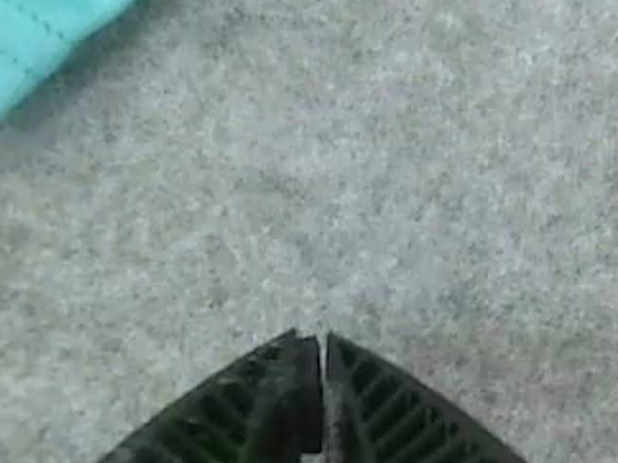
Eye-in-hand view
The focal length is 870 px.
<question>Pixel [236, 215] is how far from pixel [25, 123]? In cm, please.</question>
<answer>about 3.6 cm</answer>
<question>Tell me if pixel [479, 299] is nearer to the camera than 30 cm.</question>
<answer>yep</answer>
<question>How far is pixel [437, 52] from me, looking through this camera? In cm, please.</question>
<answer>about 14.7 cm</answer>
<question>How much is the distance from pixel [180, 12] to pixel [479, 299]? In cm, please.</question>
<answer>about 6.8 cm</answer>
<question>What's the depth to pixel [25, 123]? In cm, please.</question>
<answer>about 14.1 cm</answer>
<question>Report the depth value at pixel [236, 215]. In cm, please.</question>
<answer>about 14.2 cm</answer>
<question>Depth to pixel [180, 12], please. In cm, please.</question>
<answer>about 14.4 cm</answer>
